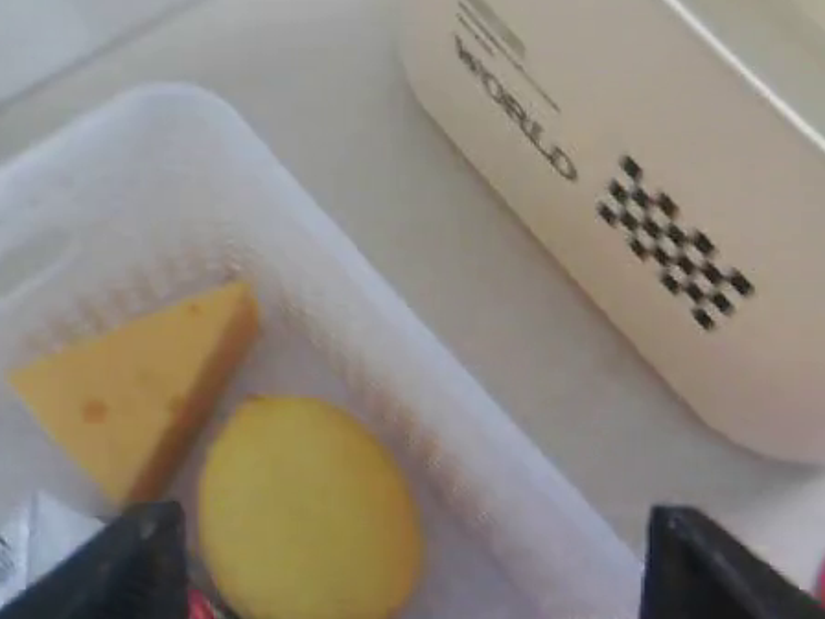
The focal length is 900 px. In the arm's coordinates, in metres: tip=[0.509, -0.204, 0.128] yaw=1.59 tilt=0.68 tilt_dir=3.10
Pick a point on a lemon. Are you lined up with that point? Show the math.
Lemon: pixel (310, 518)
Where the gripper would land if lowered straight down: (396, 593)
Gap right in the image ≈ -0.021 m
Gap up in the image ≈ 0.017 m
Image right, in the arm's axes = (cos(yaw), sin(yaw)) = (cos(1.59), sin(1.59)) = (-0.019, 1.000)
Image up, in the arm's axes = (-sin(yaw), cos(yaw)) = (-1.000, -0.019)
Move = gap right × image right + gap up × image up = -0.021 × (-0.019, 1.000) + 0.017 × (-1.000, -0.019) = (-0.017, -0.021) m
Goal = tip + move = (0.509, -0.204) + (-0.017, -0.021) = (0.492, -0.225) m
Distance to move = √((-0.017)² + (-0.021)²) = 0.027 m
Lined up (within 0.02 m)? 0.027 ≥ 0.02, so no
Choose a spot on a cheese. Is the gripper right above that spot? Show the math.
Cheese: pixel (129, 397)
Where the gripper would land if lowered straight down: (396, 593)
Gap right in the image ≈ -0.071 m
Gap up in the image ≈ 0.050 m
Image right, in the arm's axes = (cos(yaw), sin(yaw)) = (cos(1.59), sin(1.59)) = (-0.019, 1.000)
Image up, in the arm's axes = (-sin(yaw), cos(yaw)) = (-1.000, -0.019)
Move = gap right × image right + gap up × image up = -0.071 × (-0.019, 1.000) + 0.050 × (-1.000, -0.019) = (-0.049, -0.072) m
Goal = tip + move = (0.509, -0.204) + (-0.049, -0.072) = (0.460, -0.276) m
Distance to move = √((-0.049)² + (-0.072)²) = 0.087 m
Lined up (within 0.02 m)? 0.087 ≥ 0.02, so no
